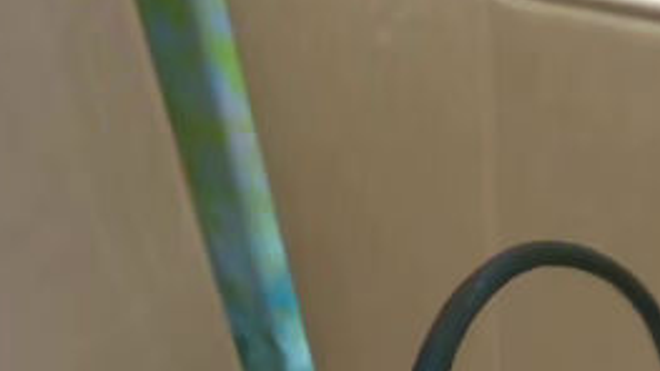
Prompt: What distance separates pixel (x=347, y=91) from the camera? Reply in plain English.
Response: Pixel (x=347, y=91) sits about 52.4 centimeters away.

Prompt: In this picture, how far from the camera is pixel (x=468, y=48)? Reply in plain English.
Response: Around 43.8 centimeters.

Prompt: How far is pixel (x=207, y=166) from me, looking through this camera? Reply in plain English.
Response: Roughly 63.5 centimeters from the viewpoint.

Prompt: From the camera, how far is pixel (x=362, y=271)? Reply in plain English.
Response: 62.3 centimeters or so.

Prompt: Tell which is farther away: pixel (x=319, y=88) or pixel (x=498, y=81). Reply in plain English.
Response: The more distant is pixel (x=319, y=88).

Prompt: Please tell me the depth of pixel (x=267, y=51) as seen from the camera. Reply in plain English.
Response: Looks like 56.1 centimeters.

